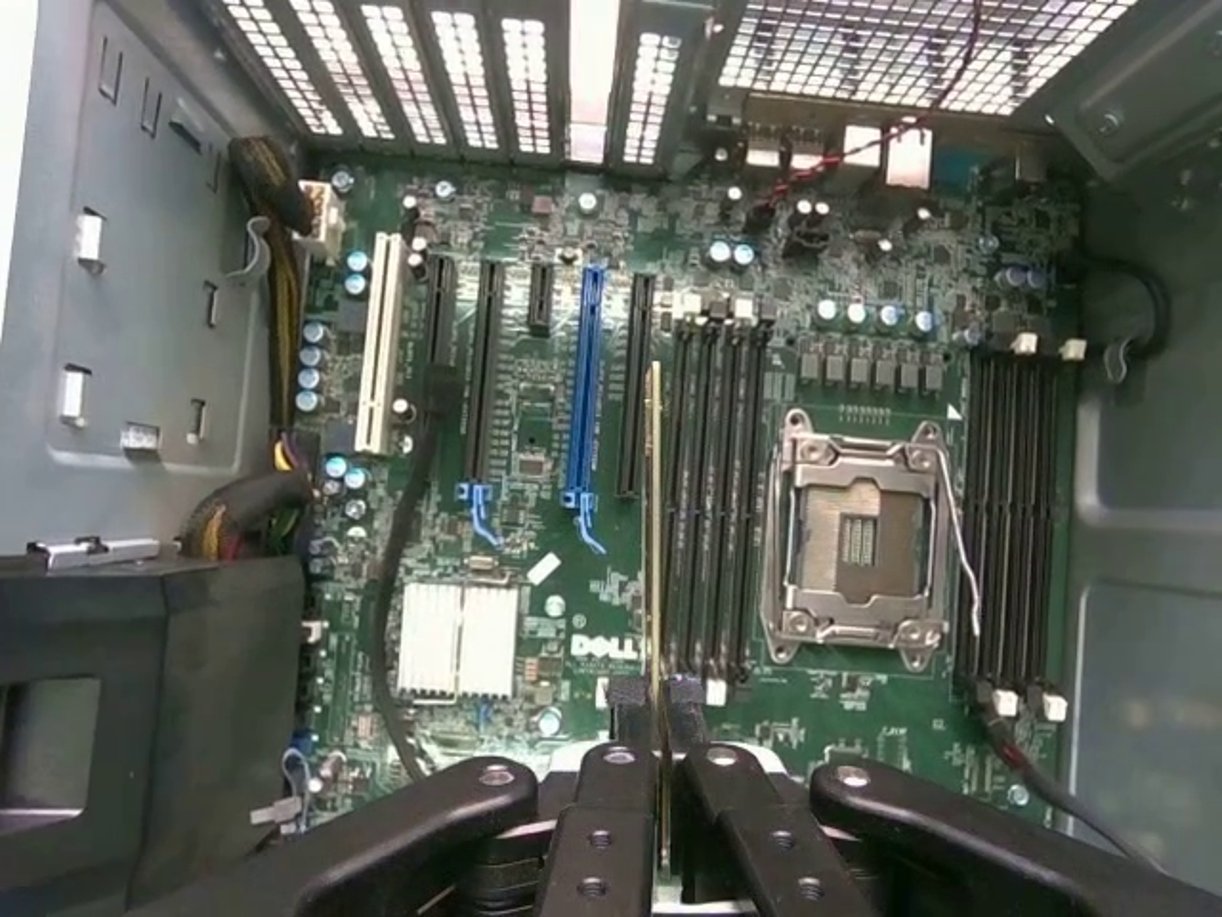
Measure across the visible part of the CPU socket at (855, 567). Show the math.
Actual span ~ 8.3 cm
Endpoints: (851, 645), (863, 441)
Apparent span = sqrt((863 - 851)**2 + (645 - 441)**2) = 204 px
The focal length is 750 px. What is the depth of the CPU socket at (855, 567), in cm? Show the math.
Depth = focal length * actual span / apparent span = 750 * 8.3 / 204 = 30.5 cm
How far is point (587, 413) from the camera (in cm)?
29.8
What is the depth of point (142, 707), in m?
0.178
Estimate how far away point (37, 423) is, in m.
0.168
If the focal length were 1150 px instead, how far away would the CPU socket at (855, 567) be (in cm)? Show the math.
Depth = focal length * actual span / apparent span = 1150 * 8.3 / 204 = 46.8 cm
